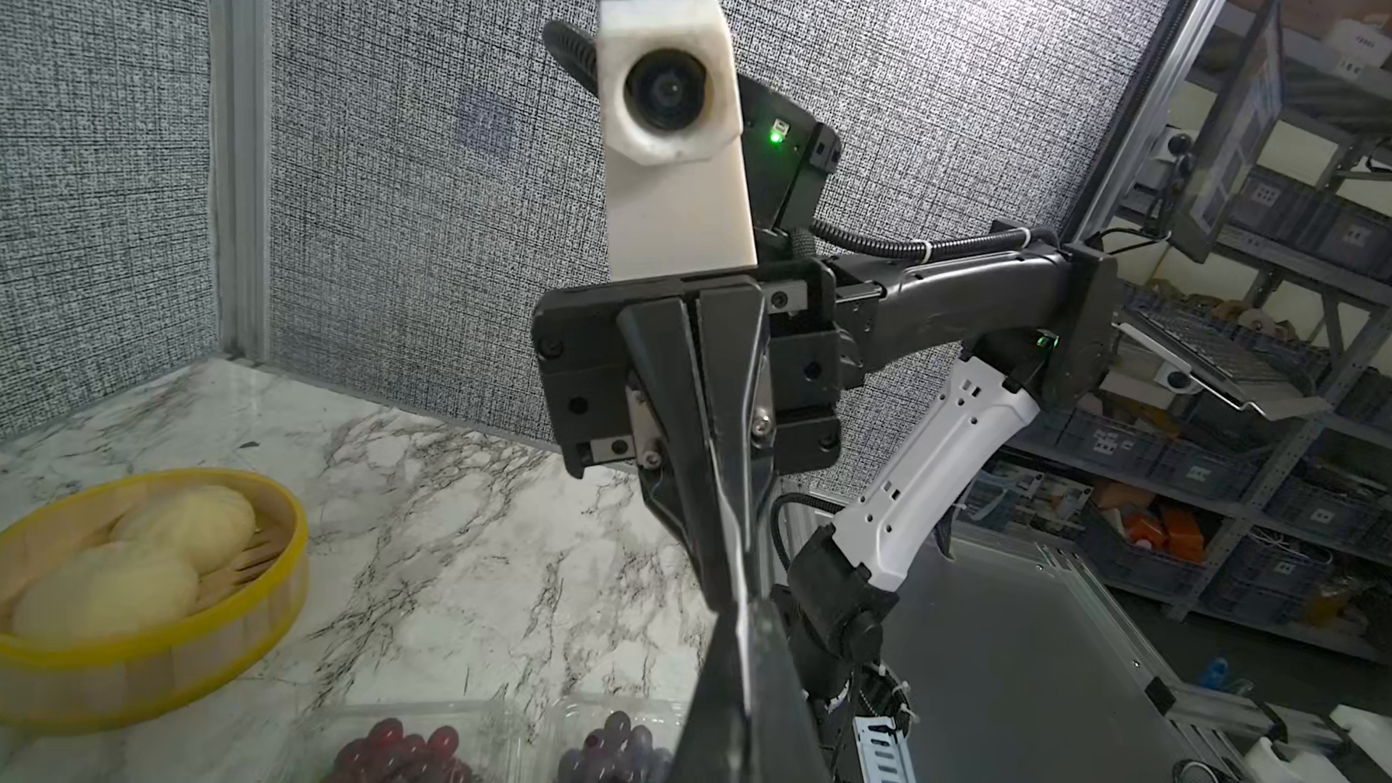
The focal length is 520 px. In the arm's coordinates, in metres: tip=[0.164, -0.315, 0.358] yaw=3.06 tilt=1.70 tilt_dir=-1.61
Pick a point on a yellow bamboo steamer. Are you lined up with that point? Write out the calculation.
Yellow bamboo steamer: at (134, 662)
Spot straight below the gripper: (736, 625)
Gap right in the image ≈ -0.285 m
Gap up in the image ≈ 0.155 m, after correcting for the viewing angle (in raw pixels, the point is below the landing spot)
Image right, in the arm's axes = (cos(yaw), sin(yaw)) = (cos(3.06), sin(3.06)) = (-0.997, 0.082)
Image up, in the arm's axes = (-sin(yaw), cos(yaw)) = (-0.082, -0.997)
Move = gap right × image right + gap up × image up = -0.285 × (-0.997, 0.082) + 0.155 × (-0.082, -0.997) = (0.271, -0.178) m
New position = tip + move = (0.164, -0.315) + (0.271, -0.178) = (0.435, -0.493) m
Length of the move = √(0.271² + (-0.178)²) = 0.324 m
Lined up (within 0.02 m)? 0.324 ≥ 0.02, so no
